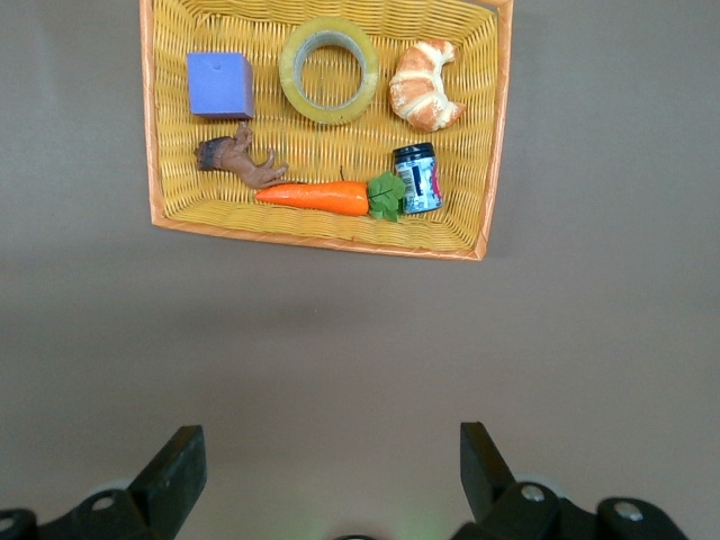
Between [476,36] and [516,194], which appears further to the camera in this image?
[516,194]

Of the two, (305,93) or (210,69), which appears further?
(305,93)

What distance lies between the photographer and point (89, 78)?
1.743 feet

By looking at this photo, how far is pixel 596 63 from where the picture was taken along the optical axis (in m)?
0.53

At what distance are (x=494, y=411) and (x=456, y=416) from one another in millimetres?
55

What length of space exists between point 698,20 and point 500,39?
255mm

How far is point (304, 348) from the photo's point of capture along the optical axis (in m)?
0.60

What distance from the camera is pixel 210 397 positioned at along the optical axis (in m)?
0.61

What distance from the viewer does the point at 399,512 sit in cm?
65.6

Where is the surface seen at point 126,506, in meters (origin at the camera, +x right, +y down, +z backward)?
(-0.056, 0.056, -0.102)

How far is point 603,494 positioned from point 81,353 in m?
0.79

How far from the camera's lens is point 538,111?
21.19 inches

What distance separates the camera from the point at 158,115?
1.576ft

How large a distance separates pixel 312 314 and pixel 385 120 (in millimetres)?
269

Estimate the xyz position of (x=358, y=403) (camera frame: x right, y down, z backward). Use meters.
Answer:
(-0.006, 0.187, -0.618)

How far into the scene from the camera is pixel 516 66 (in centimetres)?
52.8

